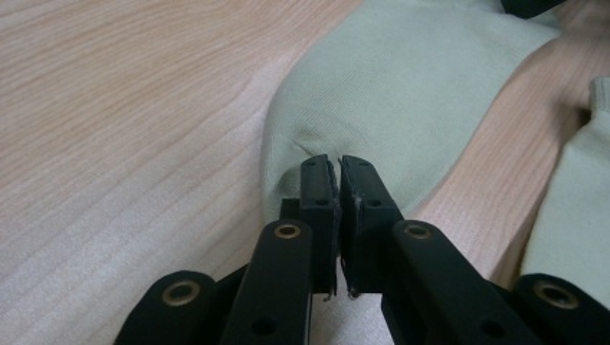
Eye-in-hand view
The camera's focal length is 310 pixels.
the surface at (584, 134) distance from viewpoint:
0.133m
the surface at (15, 176) compared to the surface at (564, 124), nearer:
The surface at (15, 176)
the surface at (158, 40) depth value:
0.127m
the surface at (163, 258) distance to camera:
0.097m
range to the surface at (580, 170):
0.134m
point-to-point distance the surface at (584, 134)–the surface at (15, 176):
0.218m
dist the surface at (564, 124) to the surface at (580, 170):
0.024m
